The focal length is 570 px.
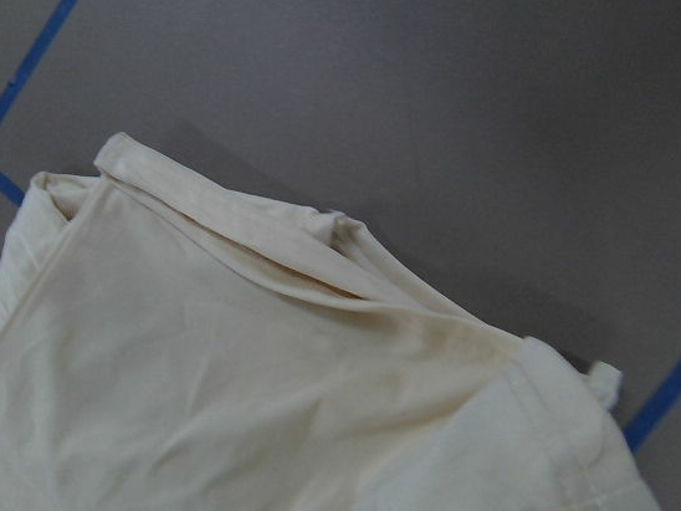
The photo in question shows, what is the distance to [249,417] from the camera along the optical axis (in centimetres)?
29.3

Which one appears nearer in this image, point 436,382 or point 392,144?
point 436,382

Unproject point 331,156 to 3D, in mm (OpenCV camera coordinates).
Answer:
(-5, -54, 311)

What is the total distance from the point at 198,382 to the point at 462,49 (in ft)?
0.735

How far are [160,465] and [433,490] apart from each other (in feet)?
0.539

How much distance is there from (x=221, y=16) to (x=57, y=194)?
0.456 feet

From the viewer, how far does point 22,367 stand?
1.074 ft

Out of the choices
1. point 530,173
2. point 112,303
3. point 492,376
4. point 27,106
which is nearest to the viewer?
point 492,376

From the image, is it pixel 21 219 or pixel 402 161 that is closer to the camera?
pixel 402 161

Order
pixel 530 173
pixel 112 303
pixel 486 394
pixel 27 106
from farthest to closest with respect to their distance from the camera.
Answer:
pixel 27 106
pixel 112 303
pixel 530 173
pixel 486 394

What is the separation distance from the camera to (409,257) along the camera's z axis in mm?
301

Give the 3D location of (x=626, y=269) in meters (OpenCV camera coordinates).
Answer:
(0.140, 0.007, 0.280)

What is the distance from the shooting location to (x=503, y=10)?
0.974 ft

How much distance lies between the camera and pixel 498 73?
0.973ft

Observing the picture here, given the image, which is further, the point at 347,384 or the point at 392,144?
the point at 392,144

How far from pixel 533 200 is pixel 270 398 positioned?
0.548 feet

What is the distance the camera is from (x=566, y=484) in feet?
0.656

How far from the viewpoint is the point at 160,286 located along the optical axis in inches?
12.45

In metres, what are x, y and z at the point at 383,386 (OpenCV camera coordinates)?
(0.021, 0.064, 0.279)

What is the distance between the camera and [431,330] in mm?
276

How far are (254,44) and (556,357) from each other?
0.230 meters

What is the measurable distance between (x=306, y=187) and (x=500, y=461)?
0.173 meters

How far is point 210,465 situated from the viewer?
0.295 metres
